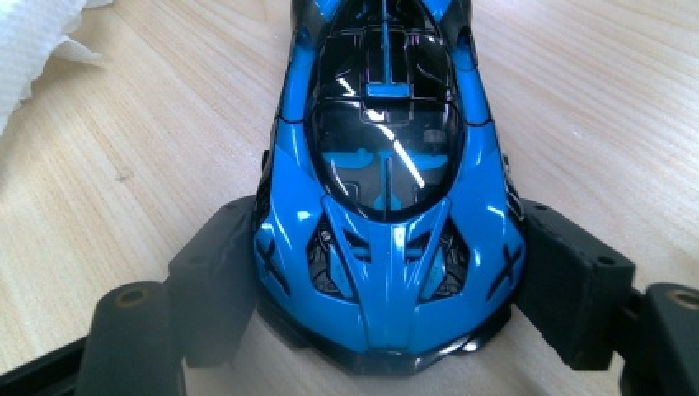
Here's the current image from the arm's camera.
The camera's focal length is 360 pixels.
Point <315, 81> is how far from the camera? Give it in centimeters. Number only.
9.3
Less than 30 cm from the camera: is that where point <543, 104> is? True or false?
True.
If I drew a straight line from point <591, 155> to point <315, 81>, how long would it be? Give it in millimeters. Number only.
100
